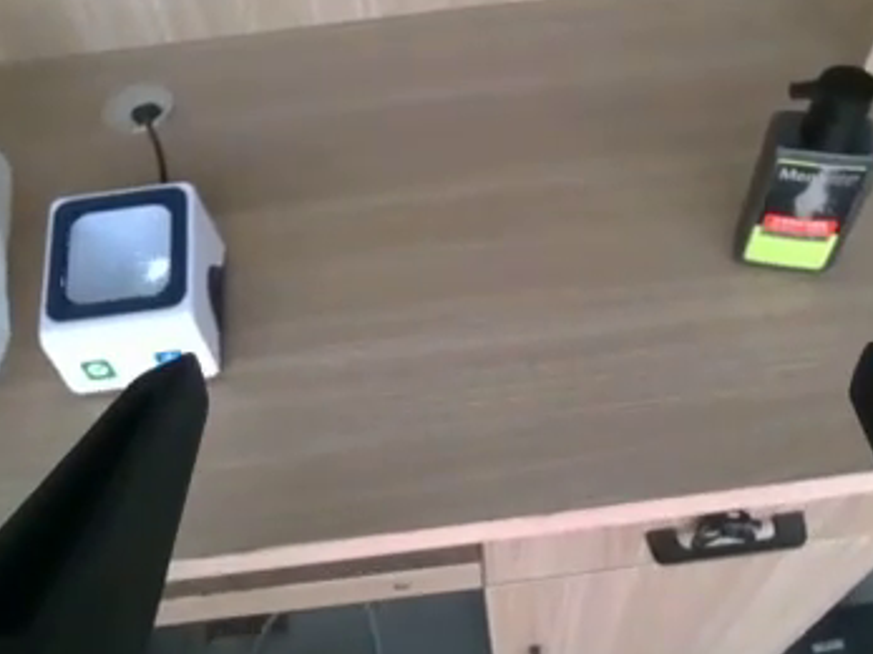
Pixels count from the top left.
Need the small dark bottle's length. 12.9 cm
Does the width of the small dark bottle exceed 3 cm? yep
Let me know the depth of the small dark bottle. 47.1 cm
